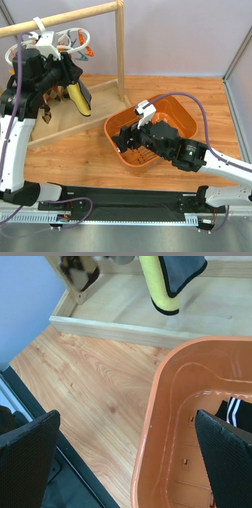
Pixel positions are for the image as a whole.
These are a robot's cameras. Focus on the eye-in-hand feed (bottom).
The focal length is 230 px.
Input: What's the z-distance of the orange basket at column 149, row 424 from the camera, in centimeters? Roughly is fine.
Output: approximately 28 cm
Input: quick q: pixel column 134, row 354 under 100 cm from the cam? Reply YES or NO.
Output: YES
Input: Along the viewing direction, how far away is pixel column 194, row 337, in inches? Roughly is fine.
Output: approximately 18 in
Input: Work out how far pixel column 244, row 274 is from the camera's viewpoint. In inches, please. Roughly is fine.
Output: approximately 21 in
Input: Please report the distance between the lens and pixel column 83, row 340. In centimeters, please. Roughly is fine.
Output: approximately 61 cm
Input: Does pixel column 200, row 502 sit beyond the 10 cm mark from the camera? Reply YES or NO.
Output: YES
